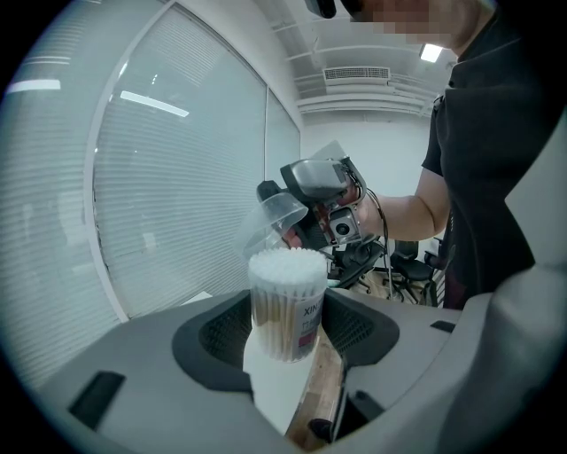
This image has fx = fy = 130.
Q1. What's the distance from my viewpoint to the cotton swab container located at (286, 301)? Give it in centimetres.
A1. Close to 6.8 cm.

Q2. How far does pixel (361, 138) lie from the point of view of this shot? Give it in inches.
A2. Somewhere near 66.8 in.

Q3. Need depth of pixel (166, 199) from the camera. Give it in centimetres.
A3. The depth is 43.4 cm.

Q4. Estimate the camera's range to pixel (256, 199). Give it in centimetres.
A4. Estimated at 100.2 cm.

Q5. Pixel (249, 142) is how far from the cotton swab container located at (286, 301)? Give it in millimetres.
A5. They're about 1033 mm apart.

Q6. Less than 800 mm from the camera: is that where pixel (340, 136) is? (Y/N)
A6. N

